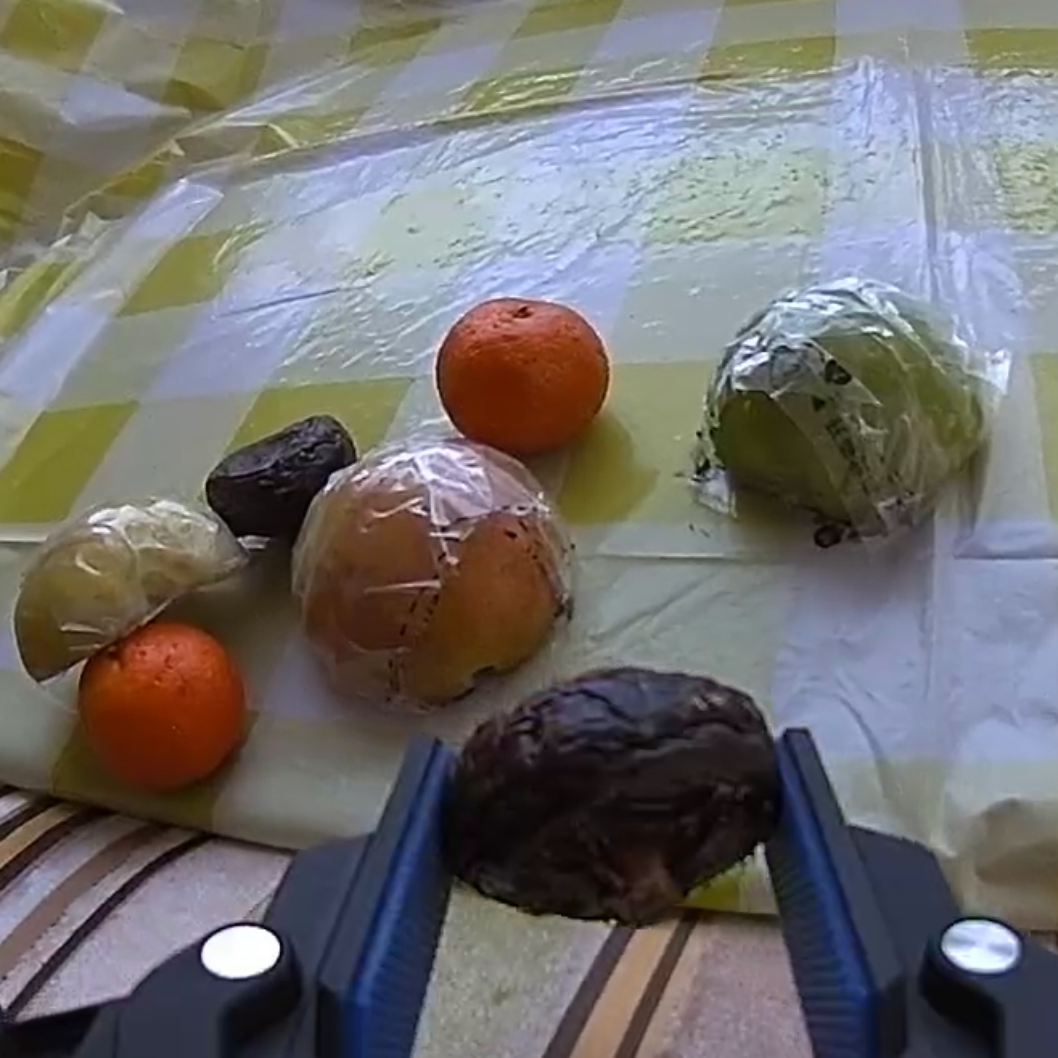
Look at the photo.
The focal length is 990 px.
I'm curious how wide the green fruit seen at <846, 402> is.
Answer: Approx. 5.5 cm.
